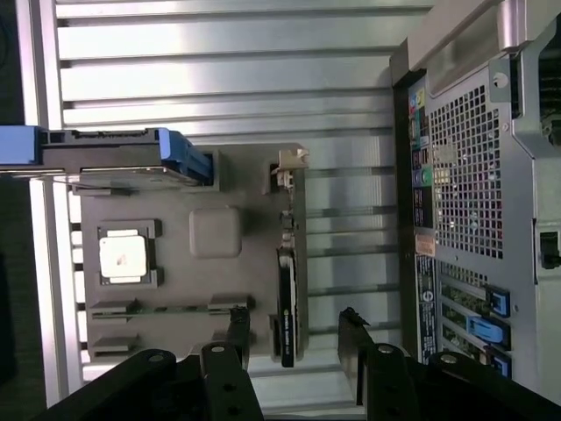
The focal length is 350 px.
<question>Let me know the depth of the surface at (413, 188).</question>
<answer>Around 329 mm.</answer>
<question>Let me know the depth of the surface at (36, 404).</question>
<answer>Around 1184 mm.</answer>
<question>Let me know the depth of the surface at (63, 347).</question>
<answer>Around 344 mm.</answer>
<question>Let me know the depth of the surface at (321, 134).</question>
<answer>Around 345 mm.</answer>
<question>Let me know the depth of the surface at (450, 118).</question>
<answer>Around 257 mm.</answer>
